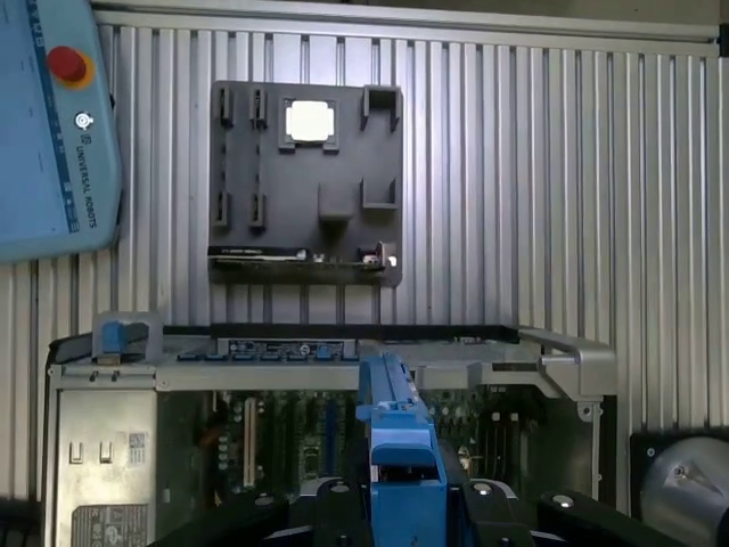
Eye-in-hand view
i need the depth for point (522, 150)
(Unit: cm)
51.5 centimeters.
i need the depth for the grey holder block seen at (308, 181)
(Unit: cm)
48.2 centimeters.
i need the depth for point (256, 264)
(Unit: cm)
41.1 centimeters.
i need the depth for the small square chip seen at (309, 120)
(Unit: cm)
46.9 centimeters.
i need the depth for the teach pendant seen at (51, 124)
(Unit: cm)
43.3 centimeters.
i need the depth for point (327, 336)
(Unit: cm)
47.3 centimeters.
